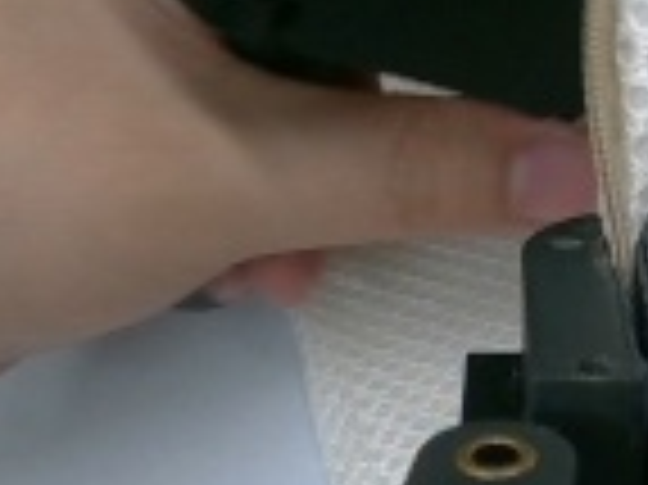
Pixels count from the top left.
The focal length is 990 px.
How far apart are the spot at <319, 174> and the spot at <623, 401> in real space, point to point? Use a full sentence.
The distance from the spot at <319, 174> to the spot at <623, 401> is 7.3 cm.
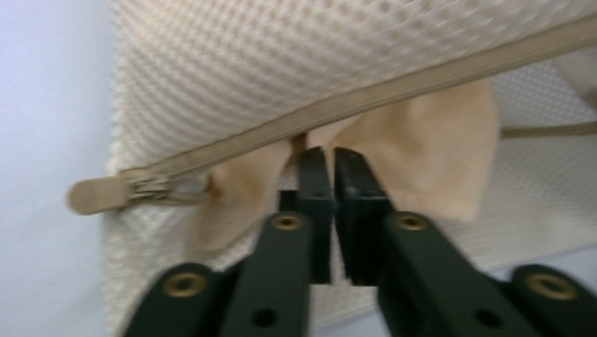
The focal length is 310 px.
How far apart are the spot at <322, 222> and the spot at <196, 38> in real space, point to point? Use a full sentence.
The distance from the spot at <322, 222> to the spot at <196, 38> is 6.6 cm.
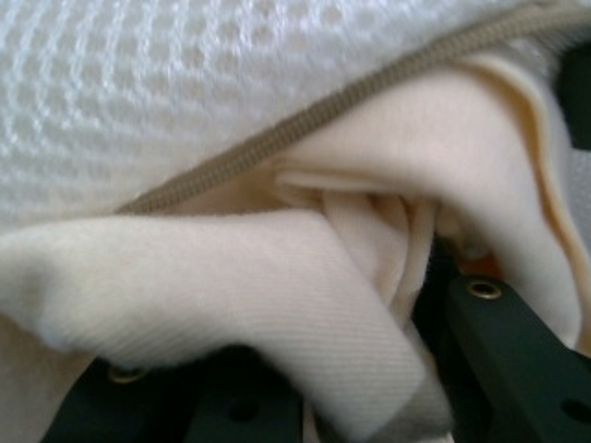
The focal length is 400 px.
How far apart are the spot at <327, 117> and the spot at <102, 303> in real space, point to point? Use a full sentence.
The distance from the spot at <327, 117> to the spot at <102, 303> is 5.0 cm.
